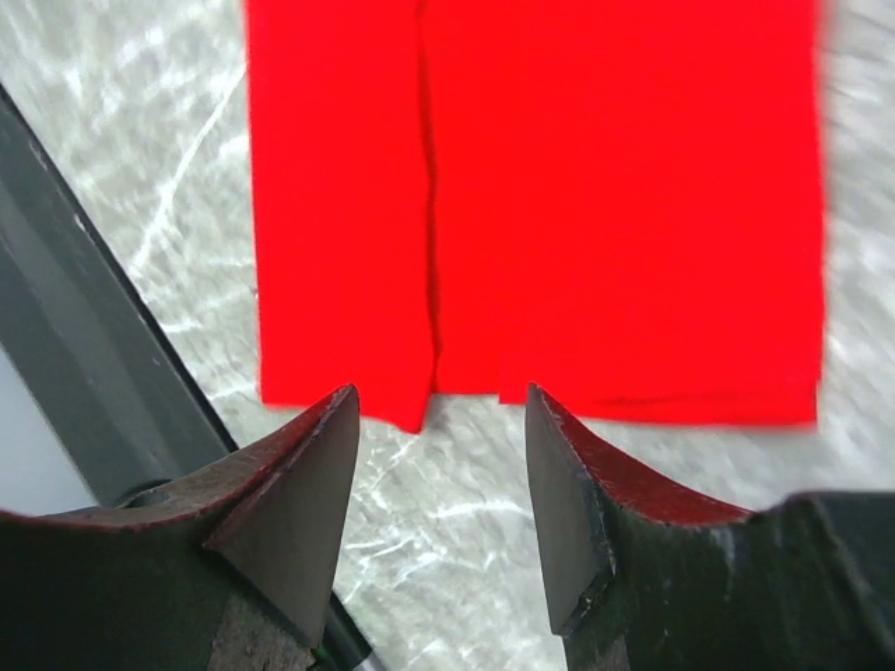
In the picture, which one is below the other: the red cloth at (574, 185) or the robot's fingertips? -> the robot's fingertips
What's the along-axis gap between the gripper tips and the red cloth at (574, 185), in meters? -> 0.119 m
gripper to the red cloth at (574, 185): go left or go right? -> right
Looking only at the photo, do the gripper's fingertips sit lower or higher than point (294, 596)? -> higher
